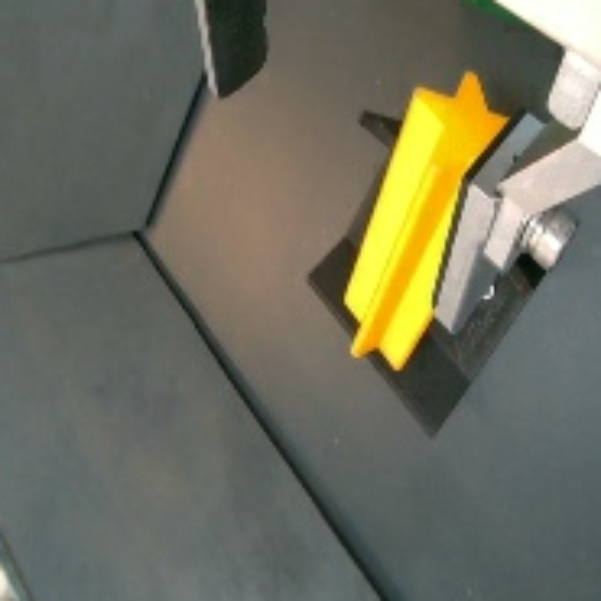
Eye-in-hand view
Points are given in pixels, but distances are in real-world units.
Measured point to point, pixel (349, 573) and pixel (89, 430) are 9.3 inches apart.
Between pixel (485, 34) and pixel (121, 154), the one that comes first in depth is pixel (485, 34).
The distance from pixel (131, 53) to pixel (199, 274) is 6.1 inches.
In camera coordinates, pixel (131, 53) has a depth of 16.6 inches.
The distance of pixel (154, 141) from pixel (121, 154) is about 1.2 inches.
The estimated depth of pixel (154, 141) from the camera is 17.9 inches.
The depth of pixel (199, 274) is 18.6 inches.
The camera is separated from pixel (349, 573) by 15.9 inches.
